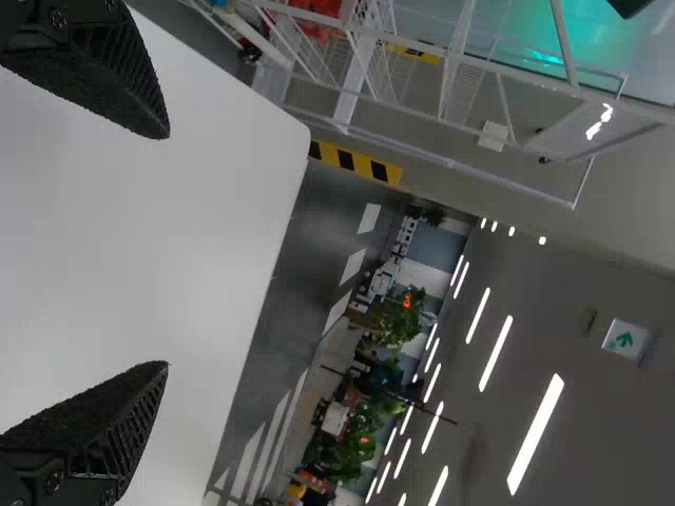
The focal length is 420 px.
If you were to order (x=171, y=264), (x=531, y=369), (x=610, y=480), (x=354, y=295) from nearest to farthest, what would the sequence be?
(x=171, y=264) < (x=610, y=480) < (x=531, y=369) < (x=354, y=295)

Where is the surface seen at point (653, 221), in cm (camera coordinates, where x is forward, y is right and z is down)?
(187.3, 144.6, -12.4)

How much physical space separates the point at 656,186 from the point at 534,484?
3.08 metres

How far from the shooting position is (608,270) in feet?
12.49

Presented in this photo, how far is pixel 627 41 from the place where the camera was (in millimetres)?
1844

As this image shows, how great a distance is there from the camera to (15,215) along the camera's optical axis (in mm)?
220

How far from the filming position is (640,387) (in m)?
2.75

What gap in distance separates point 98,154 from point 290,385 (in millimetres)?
6029

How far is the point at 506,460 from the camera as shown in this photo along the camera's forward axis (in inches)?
178.90

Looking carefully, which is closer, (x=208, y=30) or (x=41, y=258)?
(x=41, y=258)

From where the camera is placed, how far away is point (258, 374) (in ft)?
13.46

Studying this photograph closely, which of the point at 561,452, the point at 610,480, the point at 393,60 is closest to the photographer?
the point at 393,60

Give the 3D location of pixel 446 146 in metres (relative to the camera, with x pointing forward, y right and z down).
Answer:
(2.059, 0.546, -0.513)

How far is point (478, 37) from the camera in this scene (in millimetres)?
1944

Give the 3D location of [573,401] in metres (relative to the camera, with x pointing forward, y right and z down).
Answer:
(3.574, 2.058, 1.327)

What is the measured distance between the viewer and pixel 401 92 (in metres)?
2.10

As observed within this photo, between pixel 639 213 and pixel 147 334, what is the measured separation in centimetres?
218.0

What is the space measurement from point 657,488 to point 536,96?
2.30m

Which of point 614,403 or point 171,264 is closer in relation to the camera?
point 171,264

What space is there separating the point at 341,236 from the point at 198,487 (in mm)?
4949

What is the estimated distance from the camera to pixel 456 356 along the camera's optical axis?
924.3 cm

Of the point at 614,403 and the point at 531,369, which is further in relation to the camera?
the point at 531,369

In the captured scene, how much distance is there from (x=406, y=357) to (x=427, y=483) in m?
6.21
